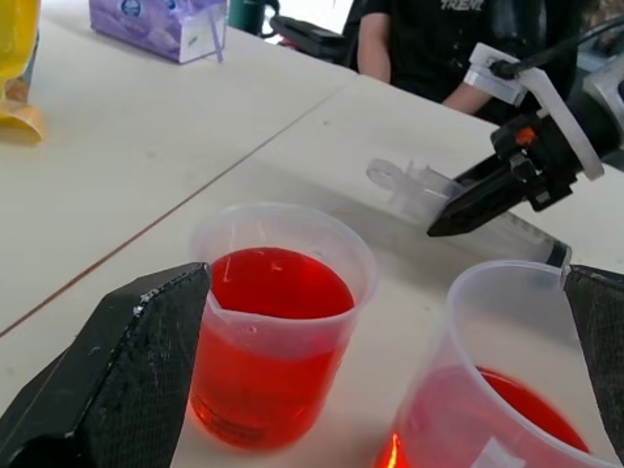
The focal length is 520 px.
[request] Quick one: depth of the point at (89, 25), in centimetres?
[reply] about 60.4 cm
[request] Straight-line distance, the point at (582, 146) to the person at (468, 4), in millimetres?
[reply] about 860 mm
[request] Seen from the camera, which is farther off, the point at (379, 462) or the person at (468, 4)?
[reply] the person at (468, 4)
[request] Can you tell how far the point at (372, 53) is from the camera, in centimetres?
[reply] about 113.7 cm
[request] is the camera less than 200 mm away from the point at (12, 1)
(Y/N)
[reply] N
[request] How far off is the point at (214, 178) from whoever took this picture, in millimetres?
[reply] about 403 mm
